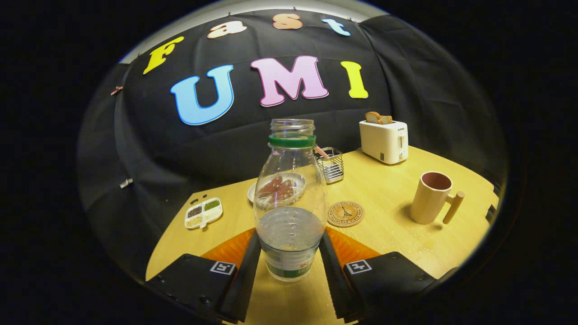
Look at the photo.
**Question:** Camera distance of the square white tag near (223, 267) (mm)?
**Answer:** 61 millimeters

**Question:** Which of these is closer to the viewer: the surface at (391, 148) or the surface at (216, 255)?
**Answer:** the surface at (216, 255)

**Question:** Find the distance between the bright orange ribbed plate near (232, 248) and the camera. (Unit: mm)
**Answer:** 93 millimeters

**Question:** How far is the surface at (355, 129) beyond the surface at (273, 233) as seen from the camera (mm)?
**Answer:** 666 millimeters

